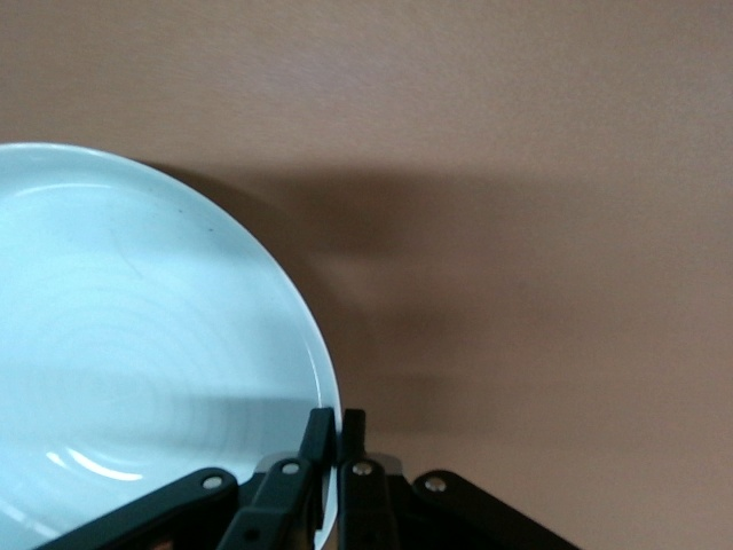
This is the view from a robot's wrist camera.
Q: So how far away from us is the plate near (138, 344) in this picture (inches)?
A: 6.7 inches from the camera.
Q: The surface at (533, 93) closer than 4 inches to the lens?
A: No.
Q: How far away from the viewer does the surface at (223, 240) sit (inches)?
A: Close to 6.1 inches.
Q: In this picture, how far from the camera is the surface at (478, 241) (inches)?
A: That's 6.6 inches.
Q: distance from camera to the surface at (288, 230) (inches)?
A: Approximately 6.4 inches.
Q: What's the straight distance from the plate near (138, 344) over to the surface at (675, 31) (inches)?
A: ~8.8 inches
Q: How far back from the lens is the surface at (675, 31) (inches)?
A: Somewhere near 5.9 inches.
Q: What is the depth value of the surface at (29, 401) (inches)?
A: Roughly 6.9 inches.
